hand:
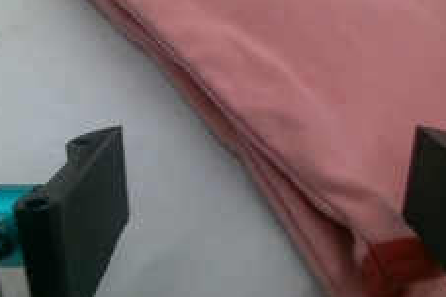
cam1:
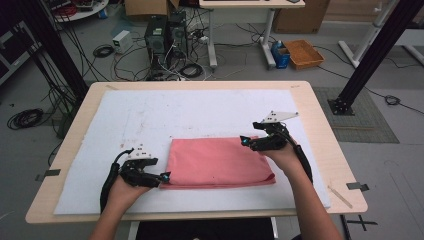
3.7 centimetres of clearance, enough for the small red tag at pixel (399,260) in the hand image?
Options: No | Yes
Yes
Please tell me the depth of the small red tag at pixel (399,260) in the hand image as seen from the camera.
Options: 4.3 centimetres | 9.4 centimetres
9.4 centimetres
